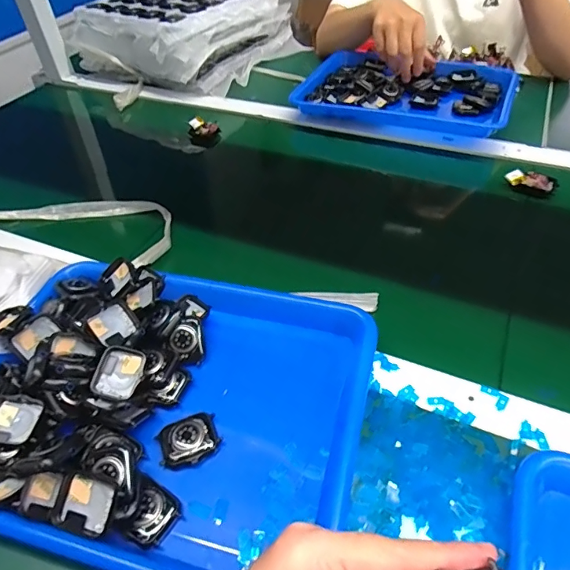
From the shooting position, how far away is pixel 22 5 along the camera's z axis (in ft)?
2.571

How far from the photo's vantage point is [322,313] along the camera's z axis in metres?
0.435

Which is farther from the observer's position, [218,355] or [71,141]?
[71,141]

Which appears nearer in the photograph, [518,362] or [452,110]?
[518,362]

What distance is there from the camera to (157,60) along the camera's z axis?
2.610 ft

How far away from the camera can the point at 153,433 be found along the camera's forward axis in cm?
37.2

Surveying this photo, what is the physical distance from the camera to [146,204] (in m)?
0.595

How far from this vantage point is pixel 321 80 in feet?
2.578

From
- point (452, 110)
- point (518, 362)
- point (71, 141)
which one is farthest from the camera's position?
point (71, 141)

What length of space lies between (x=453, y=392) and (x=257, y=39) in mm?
796

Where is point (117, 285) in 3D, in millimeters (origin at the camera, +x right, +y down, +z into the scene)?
(-170, 0, 465)

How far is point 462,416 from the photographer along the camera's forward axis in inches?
14.78

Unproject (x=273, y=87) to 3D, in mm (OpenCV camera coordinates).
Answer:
(-22, -371, 859)

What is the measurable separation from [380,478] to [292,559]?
6.43 inches

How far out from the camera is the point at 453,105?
2.352 feet

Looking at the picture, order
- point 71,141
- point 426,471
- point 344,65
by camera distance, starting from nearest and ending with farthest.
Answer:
point 426,471
point 344,65
point 71,141

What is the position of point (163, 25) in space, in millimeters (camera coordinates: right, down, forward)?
(-206, -440, 776)

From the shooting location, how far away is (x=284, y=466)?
14.00 inches

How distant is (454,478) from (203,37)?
0.782 m

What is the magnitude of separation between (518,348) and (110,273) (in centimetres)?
45.1

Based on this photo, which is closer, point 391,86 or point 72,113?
point 391,86

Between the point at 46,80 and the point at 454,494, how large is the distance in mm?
1017

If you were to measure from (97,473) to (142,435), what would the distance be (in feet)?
0.166
